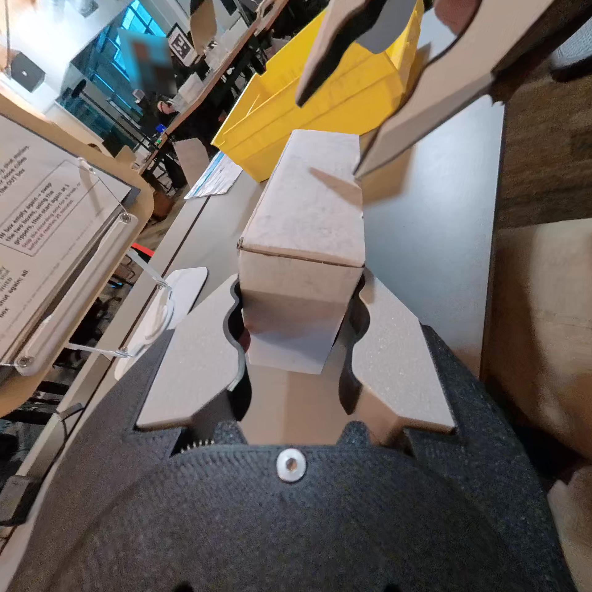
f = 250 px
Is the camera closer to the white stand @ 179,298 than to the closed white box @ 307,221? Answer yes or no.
No
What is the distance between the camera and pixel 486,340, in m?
0.153
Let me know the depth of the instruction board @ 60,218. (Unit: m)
0.296
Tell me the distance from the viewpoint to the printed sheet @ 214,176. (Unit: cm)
69.6
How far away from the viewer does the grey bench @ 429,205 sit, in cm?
22.3
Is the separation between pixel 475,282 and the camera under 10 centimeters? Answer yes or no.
No
